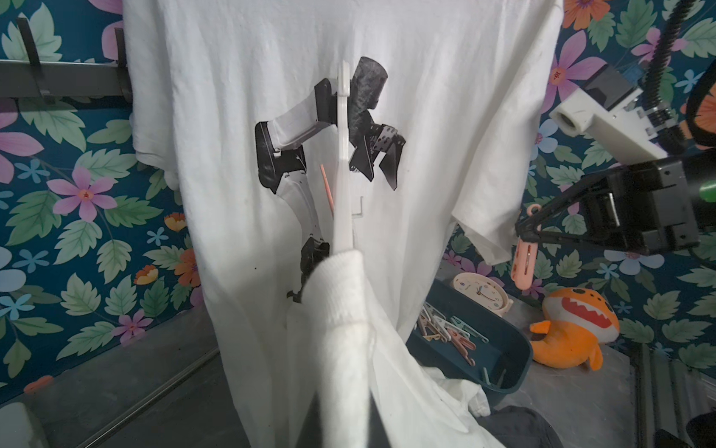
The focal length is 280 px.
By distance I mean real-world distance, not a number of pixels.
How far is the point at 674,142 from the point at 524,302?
0.551 meters

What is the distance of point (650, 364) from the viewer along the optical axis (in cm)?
59.9

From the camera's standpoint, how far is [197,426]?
385mm

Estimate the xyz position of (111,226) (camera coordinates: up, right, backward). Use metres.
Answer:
(-0.003, -0.379, -0.424)

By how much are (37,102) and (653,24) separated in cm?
91.5

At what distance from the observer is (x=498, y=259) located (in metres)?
0.317

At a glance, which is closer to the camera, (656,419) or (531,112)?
(531,112)

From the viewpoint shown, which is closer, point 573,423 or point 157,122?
point 157,122

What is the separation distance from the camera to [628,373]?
57.6 cm

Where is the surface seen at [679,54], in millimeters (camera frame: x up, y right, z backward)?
(263, 535, -505)

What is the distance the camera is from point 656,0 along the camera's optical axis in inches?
19.89

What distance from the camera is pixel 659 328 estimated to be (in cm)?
61.7

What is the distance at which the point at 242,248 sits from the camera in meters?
0.364

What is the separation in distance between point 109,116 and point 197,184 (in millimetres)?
187

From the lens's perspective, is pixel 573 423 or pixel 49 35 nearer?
pixel 49 35

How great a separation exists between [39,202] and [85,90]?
0.155m

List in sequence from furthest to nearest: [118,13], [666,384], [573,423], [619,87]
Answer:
1. [666,384]
2. [573,423]
3. [118,13]
4. [619,87]

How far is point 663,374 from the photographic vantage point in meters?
0.580

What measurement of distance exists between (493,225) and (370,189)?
141 mm

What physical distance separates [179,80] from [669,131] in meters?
0.445

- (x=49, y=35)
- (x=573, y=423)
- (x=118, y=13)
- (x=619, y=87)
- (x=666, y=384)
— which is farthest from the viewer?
(x=666, y=384)

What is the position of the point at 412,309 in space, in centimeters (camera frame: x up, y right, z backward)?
(-11.9, 8.0, -41.9)

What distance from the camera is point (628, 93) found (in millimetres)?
250
